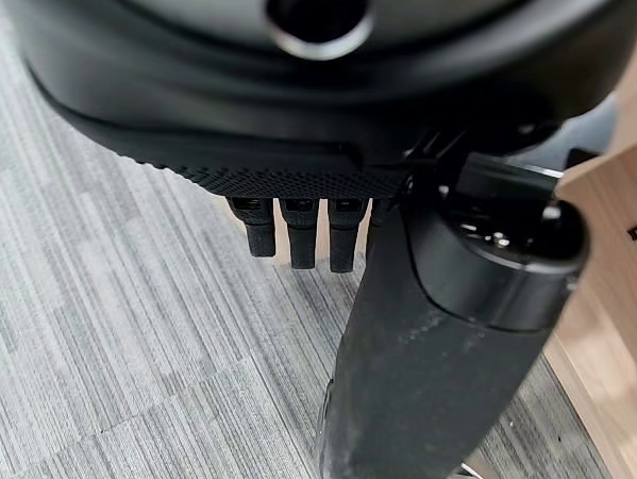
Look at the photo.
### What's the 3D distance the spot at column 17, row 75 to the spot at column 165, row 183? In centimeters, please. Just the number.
43.4

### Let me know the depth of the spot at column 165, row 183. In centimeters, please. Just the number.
69.3

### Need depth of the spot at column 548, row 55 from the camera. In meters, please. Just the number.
0.041

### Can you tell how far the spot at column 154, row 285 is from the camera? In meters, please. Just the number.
0.643

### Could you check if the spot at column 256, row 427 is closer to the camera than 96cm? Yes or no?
Yes.

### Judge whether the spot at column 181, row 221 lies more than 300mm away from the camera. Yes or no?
Yes.

